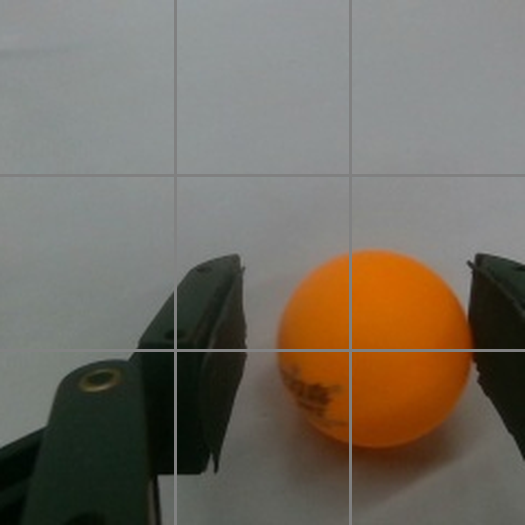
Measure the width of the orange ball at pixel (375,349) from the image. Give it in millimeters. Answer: 35 mm
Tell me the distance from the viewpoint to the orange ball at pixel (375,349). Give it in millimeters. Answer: 79 mm
